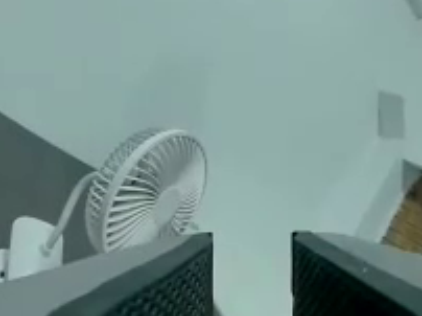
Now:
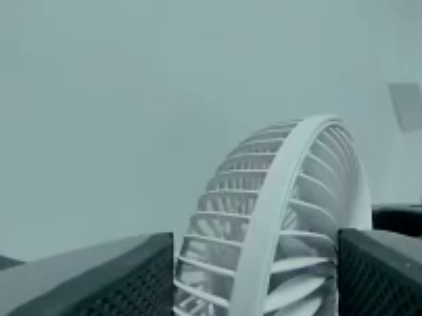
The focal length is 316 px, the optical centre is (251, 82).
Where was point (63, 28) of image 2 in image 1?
out of view
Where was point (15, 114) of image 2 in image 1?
[70, 20]
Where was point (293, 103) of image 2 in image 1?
[291, 79]
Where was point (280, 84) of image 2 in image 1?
[285, 61]
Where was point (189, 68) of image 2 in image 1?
[215, 24]
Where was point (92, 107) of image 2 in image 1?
[132, 33]
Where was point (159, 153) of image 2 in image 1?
[173, 85]
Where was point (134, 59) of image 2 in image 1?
[175, 5]
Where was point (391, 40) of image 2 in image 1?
[393, 55]
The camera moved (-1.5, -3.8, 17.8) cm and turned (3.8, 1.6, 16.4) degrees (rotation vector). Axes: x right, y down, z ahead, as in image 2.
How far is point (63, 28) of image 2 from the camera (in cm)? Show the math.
Same point in image 1: out of view, so can't triangulate
Estimated depth ≈ 68.7 cm
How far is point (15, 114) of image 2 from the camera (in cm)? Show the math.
Same point in image 1: (70, 20)
Lens distortion: too large to triangulate
Estimated depth ≈ 62.2 cm
